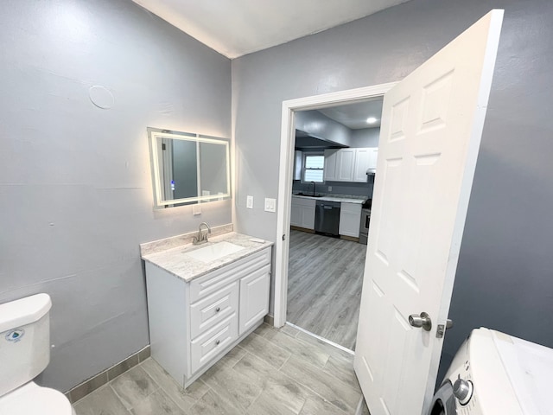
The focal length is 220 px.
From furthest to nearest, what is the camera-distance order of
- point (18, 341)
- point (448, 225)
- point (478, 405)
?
point (18, 341) > point (448, 225) > point (478, 405)

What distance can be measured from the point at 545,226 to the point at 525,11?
1.02m

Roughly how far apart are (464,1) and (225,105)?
5.66ft

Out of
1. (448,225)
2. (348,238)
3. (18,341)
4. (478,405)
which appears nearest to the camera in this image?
(478,405)

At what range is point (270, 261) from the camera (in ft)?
6.81

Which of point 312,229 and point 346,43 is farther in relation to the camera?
point 312,229

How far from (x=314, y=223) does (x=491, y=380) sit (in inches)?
181

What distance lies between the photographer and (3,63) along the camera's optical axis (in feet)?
3.38

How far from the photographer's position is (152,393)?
1460 millimetres

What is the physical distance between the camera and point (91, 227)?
4.44 feet

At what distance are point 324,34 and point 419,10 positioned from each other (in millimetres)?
590

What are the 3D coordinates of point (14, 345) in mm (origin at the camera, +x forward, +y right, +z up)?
(1030, -1220, -641)

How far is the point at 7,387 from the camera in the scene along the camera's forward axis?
1013 mm

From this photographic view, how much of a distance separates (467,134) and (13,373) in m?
2.13

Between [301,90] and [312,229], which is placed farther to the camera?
[312,229]

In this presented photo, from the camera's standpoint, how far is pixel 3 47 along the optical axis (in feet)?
3.36

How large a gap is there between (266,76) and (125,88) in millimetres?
1063

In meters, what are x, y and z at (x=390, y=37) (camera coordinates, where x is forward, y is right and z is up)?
(1.37, 0.70, 1.05)

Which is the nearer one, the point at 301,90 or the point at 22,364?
the point at 22,364

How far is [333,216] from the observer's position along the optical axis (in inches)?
194

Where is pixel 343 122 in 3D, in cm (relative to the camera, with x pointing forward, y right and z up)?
(449, 136, 173)

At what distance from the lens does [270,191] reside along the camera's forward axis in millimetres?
2000

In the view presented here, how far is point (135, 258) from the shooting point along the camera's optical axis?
5.18 ft
